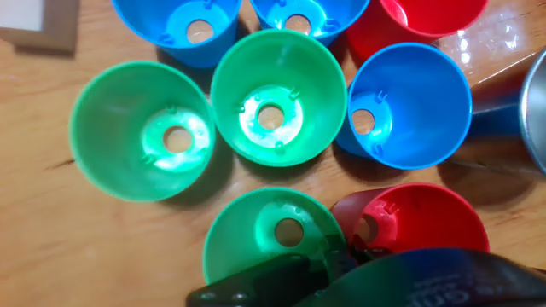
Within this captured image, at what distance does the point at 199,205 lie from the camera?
31.3 centimetres

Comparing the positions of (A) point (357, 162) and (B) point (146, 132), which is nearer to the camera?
(B) point (146, 132)

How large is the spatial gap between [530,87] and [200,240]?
0.25 meters

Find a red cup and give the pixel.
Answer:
(419,226)

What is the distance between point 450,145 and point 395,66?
0.07 meters

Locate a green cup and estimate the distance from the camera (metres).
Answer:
(273, 234), 0.283 metres

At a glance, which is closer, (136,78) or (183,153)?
(136,78)

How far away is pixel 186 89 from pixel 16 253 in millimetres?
200

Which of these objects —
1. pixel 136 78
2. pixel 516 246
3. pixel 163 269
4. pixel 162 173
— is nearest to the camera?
pixel 136 78

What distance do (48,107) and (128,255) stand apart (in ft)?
0.43

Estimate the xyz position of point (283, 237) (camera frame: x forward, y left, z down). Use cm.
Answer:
(28.5, -0.4, 6.1)

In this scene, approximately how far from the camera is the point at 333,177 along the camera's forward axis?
1.054 ft

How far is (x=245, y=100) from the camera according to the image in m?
0.30

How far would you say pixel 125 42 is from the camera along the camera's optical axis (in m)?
0.31

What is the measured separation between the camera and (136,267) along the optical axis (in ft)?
1.02

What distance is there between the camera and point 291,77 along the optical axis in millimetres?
280

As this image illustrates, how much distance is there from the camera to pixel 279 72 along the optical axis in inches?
10.89

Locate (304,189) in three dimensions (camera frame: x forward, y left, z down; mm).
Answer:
(320, -21, 29)

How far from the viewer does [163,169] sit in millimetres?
298
